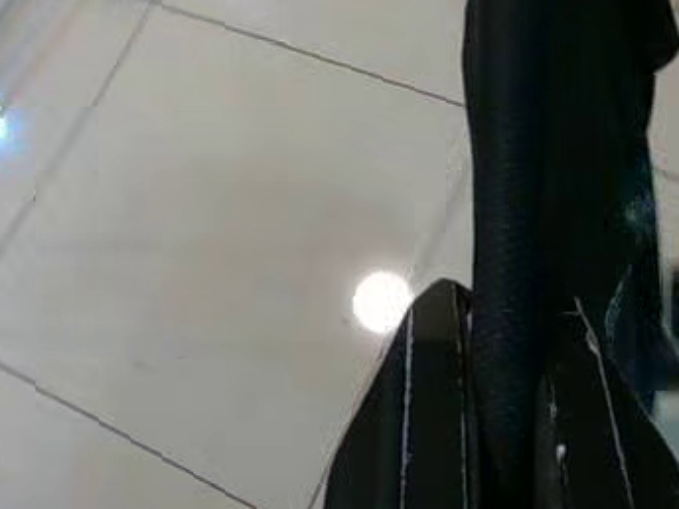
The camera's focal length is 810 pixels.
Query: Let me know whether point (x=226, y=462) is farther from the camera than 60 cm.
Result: yes
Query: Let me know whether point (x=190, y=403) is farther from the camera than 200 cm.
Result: no
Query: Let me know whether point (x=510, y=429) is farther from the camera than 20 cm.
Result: no
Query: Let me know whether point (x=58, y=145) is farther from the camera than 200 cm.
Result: no
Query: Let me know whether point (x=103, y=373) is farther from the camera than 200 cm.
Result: no
